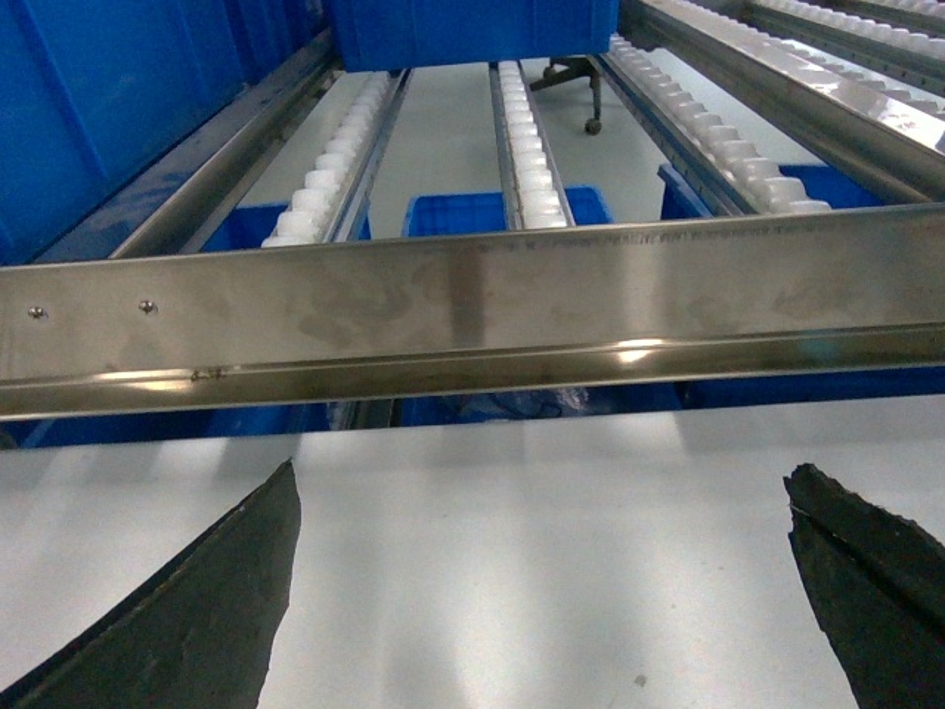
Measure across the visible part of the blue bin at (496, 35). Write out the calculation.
Physical size ~ 31.7 cm
Edges: (335, 35), (609, 35)
Size in the image = 609 - 335 = 274 px
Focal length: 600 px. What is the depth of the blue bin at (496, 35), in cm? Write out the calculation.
Distance = focal length * physical size / size in the image = 600 * 31.7 / 274 = 69.4 cm
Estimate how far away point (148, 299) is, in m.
0.282
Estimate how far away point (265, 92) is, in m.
0.562
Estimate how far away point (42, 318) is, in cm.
28.6
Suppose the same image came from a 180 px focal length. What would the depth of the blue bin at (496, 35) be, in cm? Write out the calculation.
Distance = focal length * physical size / size in the image = 180 * 31.7 / 274 = 20.8 cm
